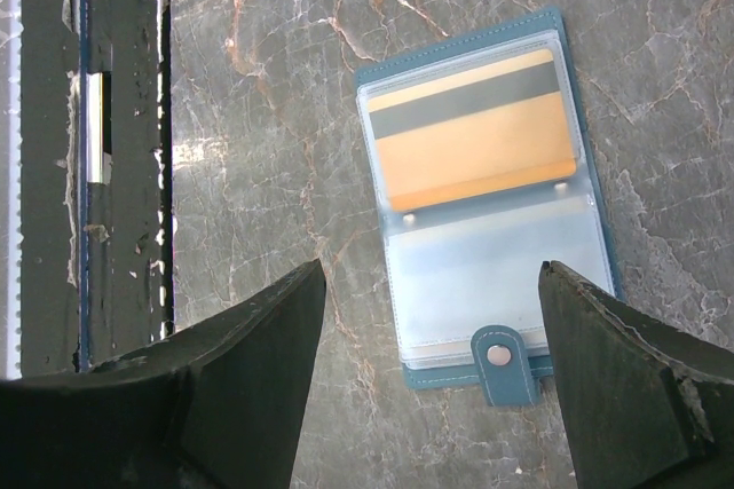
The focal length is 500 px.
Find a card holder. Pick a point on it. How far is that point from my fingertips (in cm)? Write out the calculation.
Where the fingertips would meet: pixel (430, 271), depth ≈ 15.0 cm
Card holder: pixel (491, 271), depth ≈ 21.3 cm
Ahead = object depth - fingertip depth = 21.3 - 15.0 = 6.3 cm
Right of the fingertips ≈ 2.6 cm
Down from the fingertips ≈ 0.7 cm
Distance = √(ahead² + right² + down²) = √(6.3² + 2.6² + 0.7²) = 6.9 cm
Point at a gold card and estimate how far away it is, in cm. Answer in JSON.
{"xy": [474, 134], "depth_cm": 21.6}
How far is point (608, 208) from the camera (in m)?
0.214
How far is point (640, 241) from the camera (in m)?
0.209
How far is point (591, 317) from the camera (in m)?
0.101
